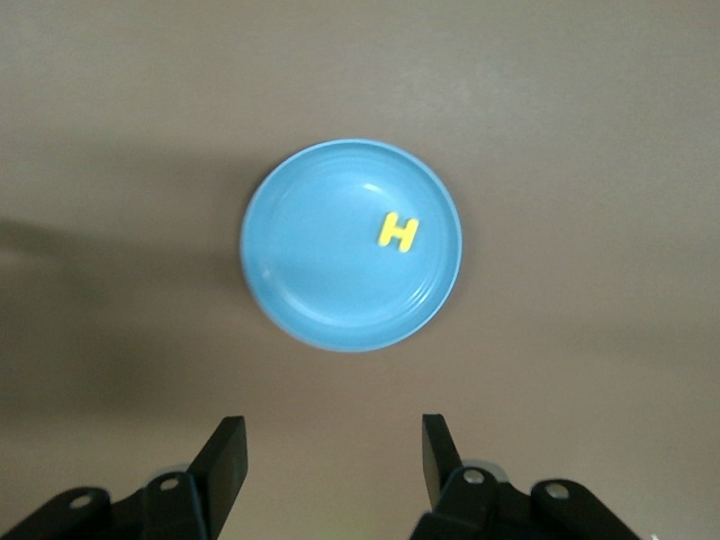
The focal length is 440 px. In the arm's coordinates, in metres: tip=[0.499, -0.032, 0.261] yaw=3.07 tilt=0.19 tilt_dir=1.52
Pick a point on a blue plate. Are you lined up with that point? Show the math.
Blue plate: pixel (351, 239)
Going straight down, the gripper lands at: (346, 252)
Error right in the image ≈ 0.005 m
Error up in the image ≈ 0.012 m
Image right, in the arm's axes = (cos(yaw), sin(yaw)) = (cos(3.07), sin(3.07)) = (-0.997, 0.072)
Image up, in the arm's axes = (-sin(yaw), cos(yaw)) = (-0.072, -0.997)
Move = error right × image right + error up × image up = 0.005 × (-0.997, 0.072) + 0.012 × (-0.072, -0.997) = (-0.006, -0.012) m
Goal = tip + move = (0.499, -0.032) + (-0.006, -0.012) = (0.493, -0.044) m
Length of the move = √((-0.006)² + (-0.012)²) = 0.013 m
Lined up (within 0.02 m)? 0.013 < 0.02, so yes
